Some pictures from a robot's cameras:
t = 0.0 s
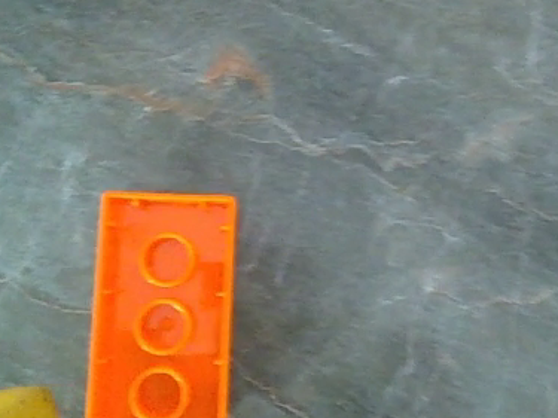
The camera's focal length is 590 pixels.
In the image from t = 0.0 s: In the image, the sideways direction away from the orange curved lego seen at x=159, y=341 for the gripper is right.
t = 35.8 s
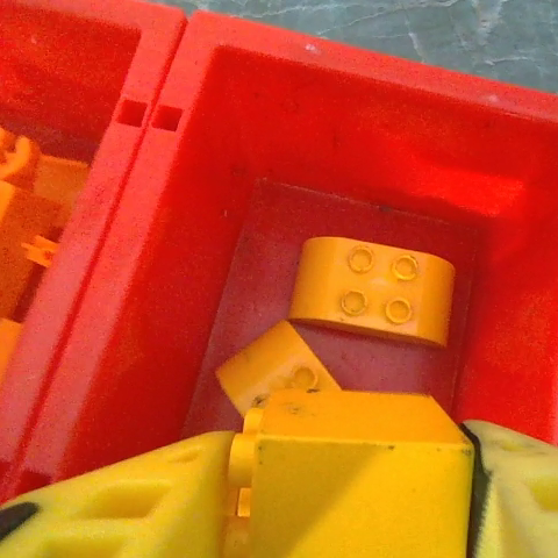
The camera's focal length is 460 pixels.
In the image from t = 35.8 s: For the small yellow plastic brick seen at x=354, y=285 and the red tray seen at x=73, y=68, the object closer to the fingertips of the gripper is the small yellow plastic brick.
